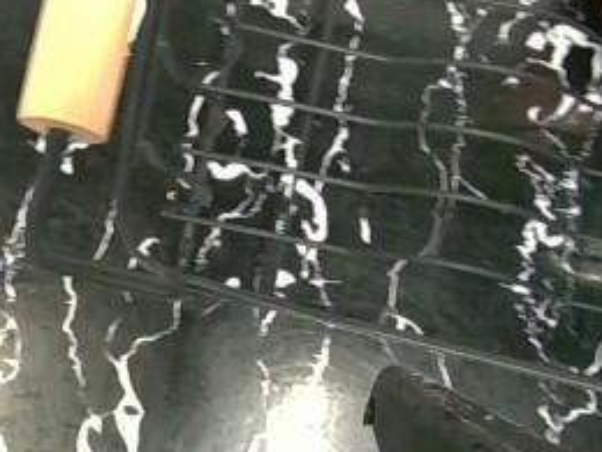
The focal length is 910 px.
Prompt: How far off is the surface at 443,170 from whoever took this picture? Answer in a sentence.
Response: Relative to the camera, the surface at 443,170 sits at a depth of 39 cm.

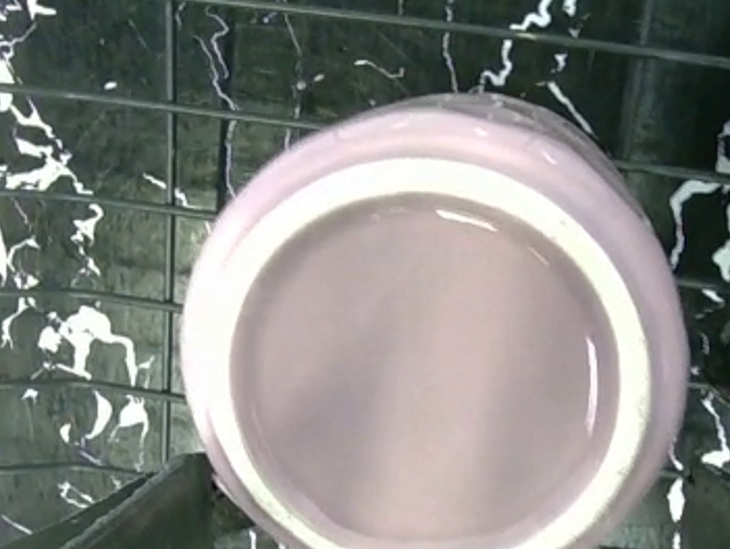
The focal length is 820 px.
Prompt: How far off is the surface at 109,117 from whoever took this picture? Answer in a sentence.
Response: Relative to the camera, the surface at 109,117 sits at a depth of 24 cm.

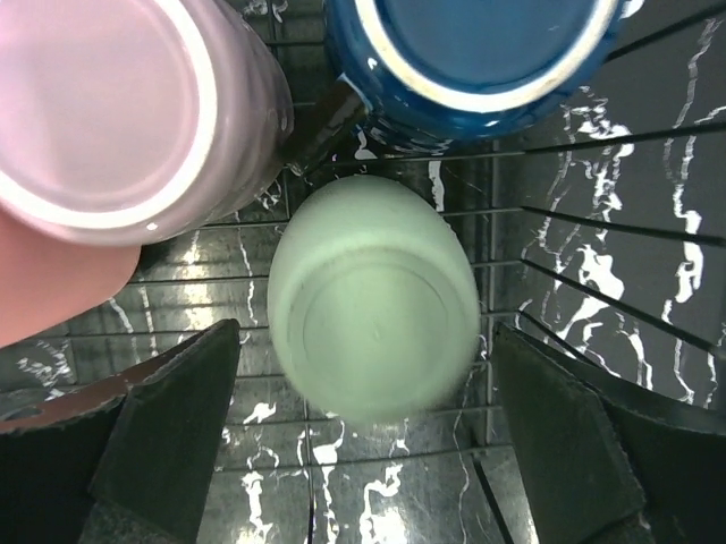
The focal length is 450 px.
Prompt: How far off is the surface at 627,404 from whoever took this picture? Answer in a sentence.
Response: Relative to the camera, the surface at 627,404 sits at a depth of 8 cm.

